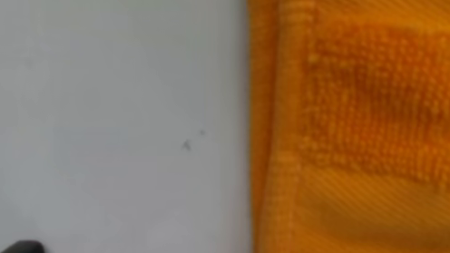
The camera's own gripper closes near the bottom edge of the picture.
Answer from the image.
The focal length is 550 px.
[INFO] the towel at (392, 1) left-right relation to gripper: right
